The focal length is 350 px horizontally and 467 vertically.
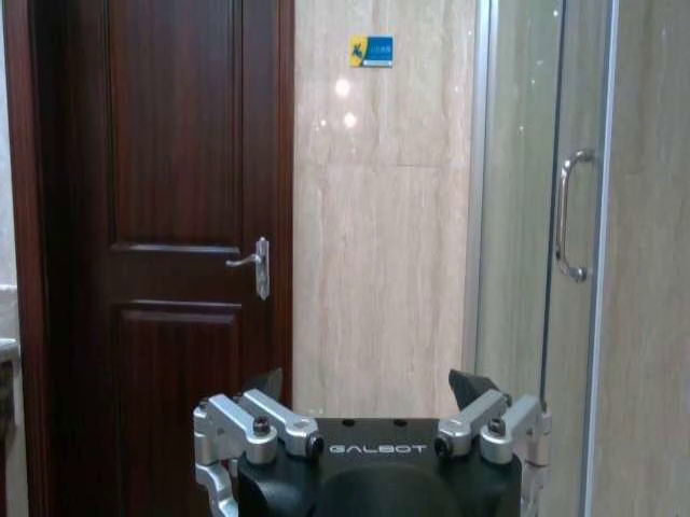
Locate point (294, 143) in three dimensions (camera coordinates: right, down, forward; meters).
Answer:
(-0.142, -0.253, 0.982)

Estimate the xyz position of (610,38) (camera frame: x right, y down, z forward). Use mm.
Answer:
(404, -257, 525)

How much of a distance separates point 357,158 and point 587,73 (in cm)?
55.2

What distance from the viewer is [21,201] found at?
0.987m

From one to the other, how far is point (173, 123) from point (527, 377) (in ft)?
3.584

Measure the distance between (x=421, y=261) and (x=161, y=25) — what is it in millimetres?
944

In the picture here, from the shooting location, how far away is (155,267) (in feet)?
3.627

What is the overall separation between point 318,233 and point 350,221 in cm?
9.5

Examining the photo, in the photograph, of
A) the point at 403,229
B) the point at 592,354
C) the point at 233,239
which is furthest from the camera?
the point at 233,239

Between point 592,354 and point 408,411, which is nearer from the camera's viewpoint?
point 592,354

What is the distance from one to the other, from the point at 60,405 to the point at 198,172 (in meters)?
0.689

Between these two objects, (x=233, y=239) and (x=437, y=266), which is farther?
(x=233, y=239)

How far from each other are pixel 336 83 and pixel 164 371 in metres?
0.862

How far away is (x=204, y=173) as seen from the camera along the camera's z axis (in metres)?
1.086

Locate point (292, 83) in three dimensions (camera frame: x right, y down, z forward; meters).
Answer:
(-0.144, -0.371, 0.955)

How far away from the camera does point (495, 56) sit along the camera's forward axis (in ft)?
3.082

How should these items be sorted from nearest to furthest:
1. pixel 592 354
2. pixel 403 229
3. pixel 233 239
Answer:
pixel 592 354 < pixel 403 229 < pixel 233 239

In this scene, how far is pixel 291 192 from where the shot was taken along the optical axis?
96.8cm

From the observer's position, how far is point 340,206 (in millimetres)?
986

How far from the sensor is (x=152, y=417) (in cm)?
113.5

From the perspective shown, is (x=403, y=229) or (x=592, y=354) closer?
(x=592, y=354)

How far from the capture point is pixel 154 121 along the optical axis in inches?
42.47

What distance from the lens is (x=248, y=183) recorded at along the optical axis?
3.548ft
